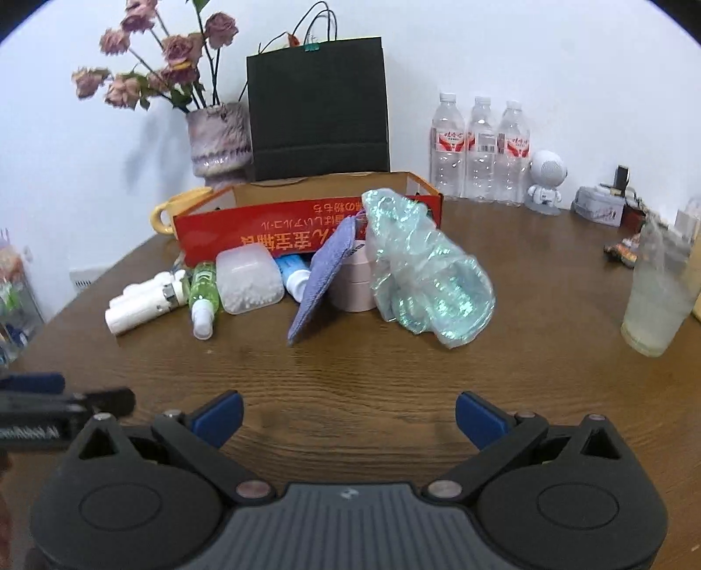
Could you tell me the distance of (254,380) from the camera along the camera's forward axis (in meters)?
0.24

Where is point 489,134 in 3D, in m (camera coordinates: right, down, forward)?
(0.265, -0.349, 0.515)

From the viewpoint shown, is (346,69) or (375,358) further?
(346,69)

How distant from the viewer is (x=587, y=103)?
448mm

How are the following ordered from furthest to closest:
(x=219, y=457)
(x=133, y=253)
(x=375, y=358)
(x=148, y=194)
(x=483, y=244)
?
(x=148, y=194) > (x=133, y=253) > (x=483, y=244) > (x=375, y=358) > (x=219, y=457)

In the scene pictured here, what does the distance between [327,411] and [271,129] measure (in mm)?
521

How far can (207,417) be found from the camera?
99mm

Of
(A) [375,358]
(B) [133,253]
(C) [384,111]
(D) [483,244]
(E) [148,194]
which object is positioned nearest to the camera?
(A) [375,358]

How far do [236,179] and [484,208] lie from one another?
498mm

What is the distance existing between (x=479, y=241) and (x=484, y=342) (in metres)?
0.23

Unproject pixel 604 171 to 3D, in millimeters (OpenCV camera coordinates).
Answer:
(586, -336, 528)

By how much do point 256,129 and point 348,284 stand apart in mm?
427

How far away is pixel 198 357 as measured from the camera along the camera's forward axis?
26.3 centimetres

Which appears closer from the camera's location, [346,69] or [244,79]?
[346,69]

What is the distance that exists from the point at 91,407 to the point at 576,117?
858mm

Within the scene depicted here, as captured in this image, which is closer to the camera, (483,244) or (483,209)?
(483,244)

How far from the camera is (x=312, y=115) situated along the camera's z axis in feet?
1.61

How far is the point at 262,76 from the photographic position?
455mm

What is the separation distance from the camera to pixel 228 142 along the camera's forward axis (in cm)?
54.1

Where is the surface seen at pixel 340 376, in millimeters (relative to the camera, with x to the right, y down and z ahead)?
(-8, 44, 237)

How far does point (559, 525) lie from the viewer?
0.04m

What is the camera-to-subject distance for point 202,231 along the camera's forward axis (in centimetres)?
35.6

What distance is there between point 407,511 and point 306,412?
16.9cm
